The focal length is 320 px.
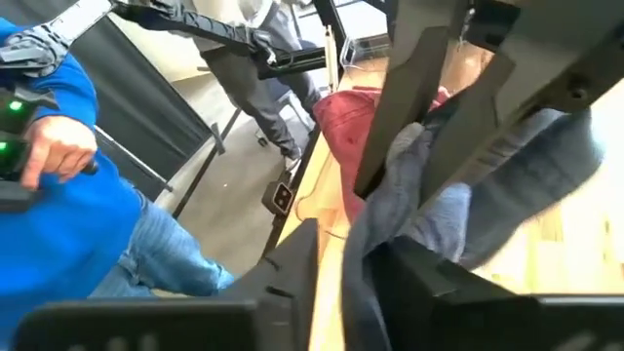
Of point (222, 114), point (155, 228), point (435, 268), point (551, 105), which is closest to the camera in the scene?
point (435, 268)

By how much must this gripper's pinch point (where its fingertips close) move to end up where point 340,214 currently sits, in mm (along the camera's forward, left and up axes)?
(421, -27, -46)

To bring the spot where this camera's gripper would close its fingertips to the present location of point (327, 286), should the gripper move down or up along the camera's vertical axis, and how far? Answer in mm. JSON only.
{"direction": "down", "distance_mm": 142}

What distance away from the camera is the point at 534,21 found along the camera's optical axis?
0.281ft

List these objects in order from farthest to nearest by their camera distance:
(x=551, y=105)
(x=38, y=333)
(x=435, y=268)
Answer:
(x=551, y=105) > (x=435, y=268) > (x=38, y=333)

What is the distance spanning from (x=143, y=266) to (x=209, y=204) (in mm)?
1326

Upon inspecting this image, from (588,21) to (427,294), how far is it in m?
0.08

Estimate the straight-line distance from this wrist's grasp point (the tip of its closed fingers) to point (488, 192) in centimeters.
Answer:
5.2

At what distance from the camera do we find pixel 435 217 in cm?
10.3

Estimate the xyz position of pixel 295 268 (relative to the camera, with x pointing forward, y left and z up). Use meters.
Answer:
(0.069, 0.005, -0.020)

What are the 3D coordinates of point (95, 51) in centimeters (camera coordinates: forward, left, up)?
(176.1, 125.6, 70.4)

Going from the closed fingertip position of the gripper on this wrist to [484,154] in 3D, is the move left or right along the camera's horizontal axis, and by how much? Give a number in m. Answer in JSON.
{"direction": "right", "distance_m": 0.041}

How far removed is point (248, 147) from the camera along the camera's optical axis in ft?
7.51

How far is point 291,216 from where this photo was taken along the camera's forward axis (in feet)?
1.88

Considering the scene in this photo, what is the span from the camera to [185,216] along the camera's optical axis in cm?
209.4

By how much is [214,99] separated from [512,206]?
124.48 inches

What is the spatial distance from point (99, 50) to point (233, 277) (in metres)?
1.58

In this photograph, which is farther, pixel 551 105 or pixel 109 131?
pixel 109 131

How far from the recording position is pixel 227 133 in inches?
100.02

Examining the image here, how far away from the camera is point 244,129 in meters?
2.46

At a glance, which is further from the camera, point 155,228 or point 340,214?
point 155,228

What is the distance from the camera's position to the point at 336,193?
563 millimetres

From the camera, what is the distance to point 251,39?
2.790 ft

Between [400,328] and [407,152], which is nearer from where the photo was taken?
[400,328]

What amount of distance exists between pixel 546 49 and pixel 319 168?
1.770 feet

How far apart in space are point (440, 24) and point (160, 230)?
33.89 inches

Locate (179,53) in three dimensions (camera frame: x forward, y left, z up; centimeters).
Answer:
(313.7, 137.9, 122.9)
